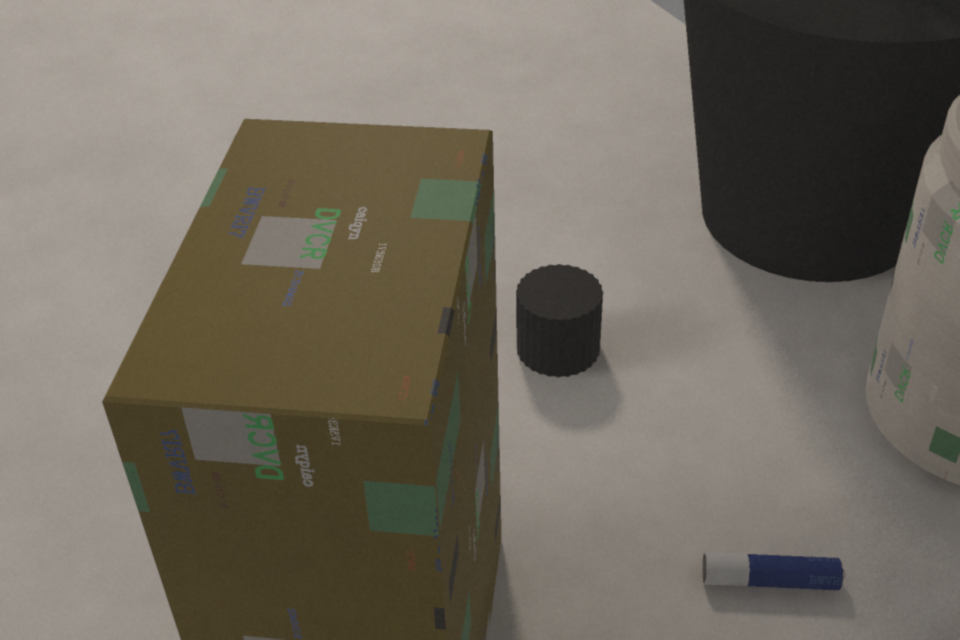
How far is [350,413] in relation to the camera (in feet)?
0.76

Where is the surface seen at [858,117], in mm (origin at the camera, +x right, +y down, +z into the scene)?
(139, -74, 442)

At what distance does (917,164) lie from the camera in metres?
0.47

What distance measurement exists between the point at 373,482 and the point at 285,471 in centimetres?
1.8

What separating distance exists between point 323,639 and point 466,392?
67mm

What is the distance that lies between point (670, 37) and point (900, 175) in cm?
23.9

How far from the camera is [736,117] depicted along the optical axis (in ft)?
1.54

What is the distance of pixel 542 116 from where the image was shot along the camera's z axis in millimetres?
617

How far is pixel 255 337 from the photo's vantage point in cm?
24.8

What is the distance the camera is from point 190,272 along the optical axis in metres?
0.26

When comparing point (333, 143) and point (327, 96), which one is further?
point (327, 96)

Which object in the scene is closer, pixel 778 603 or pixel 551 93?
pixel 778 603

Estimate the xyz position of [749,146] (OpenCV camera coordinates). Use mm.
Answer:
(106, -69, 475)

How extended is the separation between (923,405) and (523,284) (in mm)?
153

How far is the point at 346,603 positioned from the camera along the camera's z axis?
27.1cm

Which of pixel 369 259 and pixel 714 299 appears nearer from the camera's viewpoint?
pixel 369 259

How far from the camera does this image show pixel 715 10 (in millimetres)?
446
